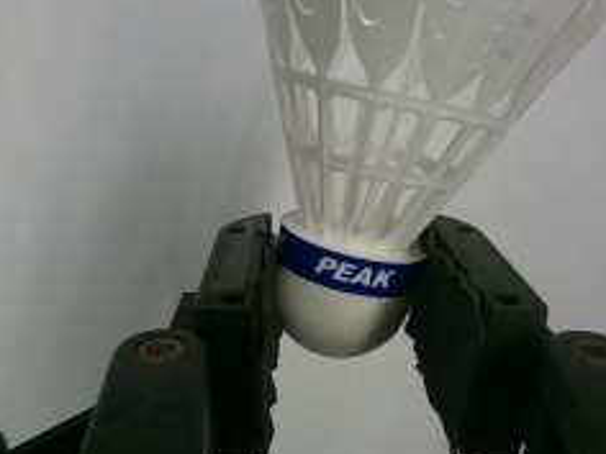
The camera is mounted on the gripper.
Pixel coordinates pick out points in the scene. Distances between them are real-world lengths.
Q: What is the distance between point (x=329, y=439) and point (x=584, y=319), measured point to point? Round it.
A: 12 cm.
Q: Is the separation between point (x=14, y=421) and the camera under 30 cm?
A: Yes.
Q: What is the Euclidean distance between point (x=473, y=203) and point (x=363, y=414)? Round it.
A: 10 cm.
